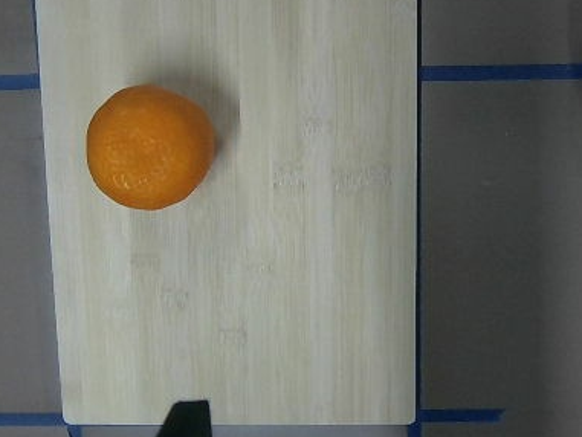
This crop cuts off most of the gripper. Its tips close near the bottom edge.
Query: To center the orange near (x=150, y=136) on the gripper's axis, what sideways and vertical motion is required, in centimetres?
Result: The alignment correction needed for the orange near (x=150, y=136) in the end effector's frame is 13.2 centimetres left and 4.5 centimetres up.
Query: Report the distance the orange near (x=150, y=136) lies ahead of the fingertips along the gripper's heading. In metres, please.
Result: Along where the gripper points, the separation between its tips and the orange near (x=150, y=136) is 0.239 metres.
